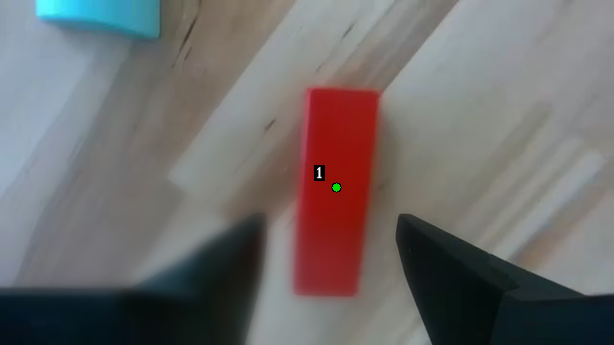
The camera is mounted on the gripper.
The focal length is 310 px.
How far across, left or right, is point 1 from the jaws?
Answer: 1mm left
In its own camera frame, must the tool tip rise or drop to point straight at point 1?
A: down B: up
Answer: B
